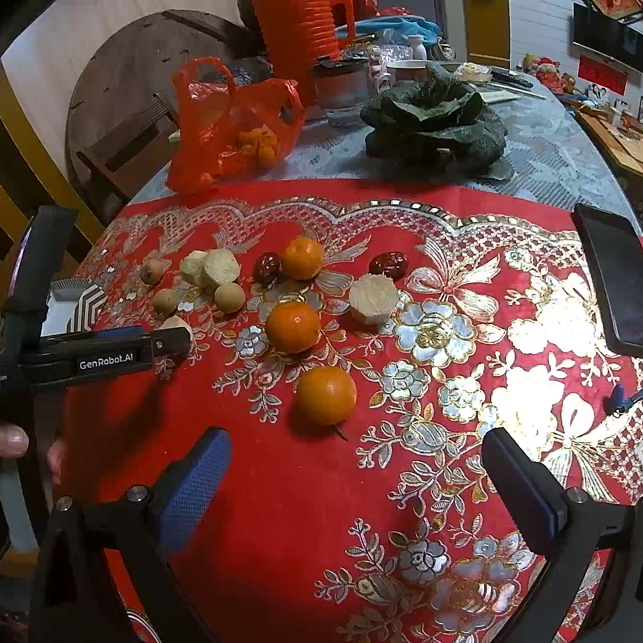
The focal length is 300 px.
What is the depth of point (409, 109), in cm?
22.5
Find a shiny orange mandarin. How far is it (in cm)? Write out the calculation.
Position in the image: (327, 389)
Edge pixels: (296, 395), (356, 395)
Size in the image = 356 - 296 = 60 px
Actual size: about 3.3 cm
Distance = focal length * actual size / size in the image = 300 * 3.3 / 60 = 16.5 cm
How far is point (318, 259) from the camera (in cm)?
22.0
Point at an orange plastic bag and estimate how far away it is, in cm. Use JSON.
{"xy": [236, 130], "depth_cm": 37.8}
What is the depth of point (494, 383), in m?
0.171
